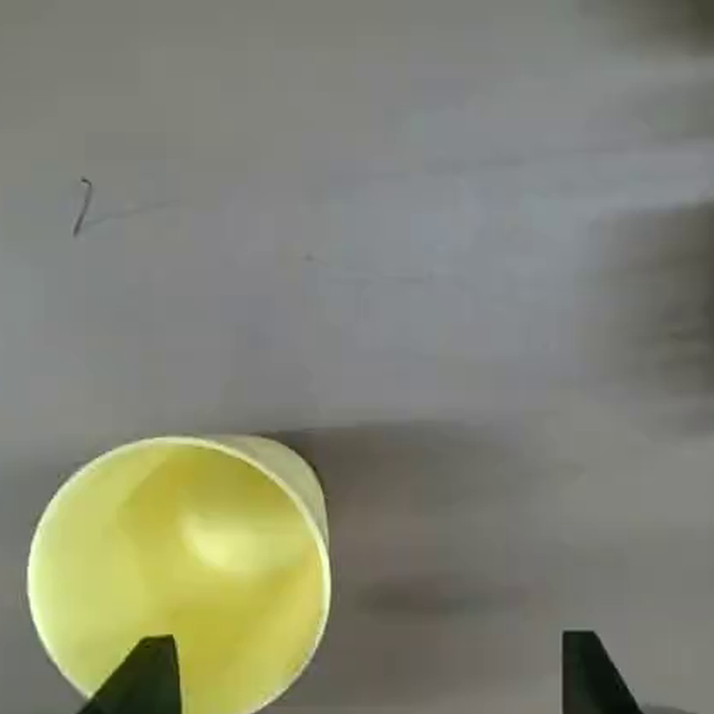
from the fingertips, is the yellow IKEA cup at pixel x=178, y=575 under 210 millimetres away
yes
